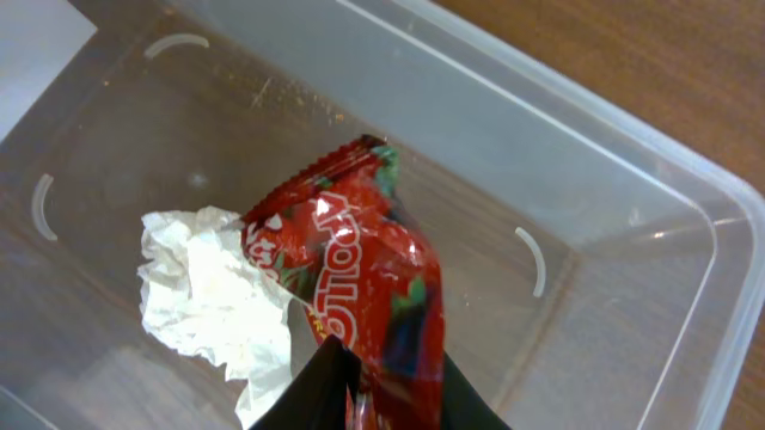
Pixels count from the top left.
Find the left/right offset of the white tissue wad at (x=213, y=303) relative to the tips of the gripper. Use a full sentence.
The left/right gap between the gripper fingers and the white tissue wad at (x=213, y=303) measures 7.2 cm left.

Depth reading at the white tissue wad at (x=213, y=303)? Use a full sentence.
The white tissue wad at (x=213, y=303) lies at roughly 16.6 cm from the camera.

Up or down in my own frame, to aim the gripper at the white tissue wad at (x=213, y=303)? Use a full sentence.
In the end effector's frame, pointing straight at the white tissue wad at (x=213, y=303) requires the gripper to move down.

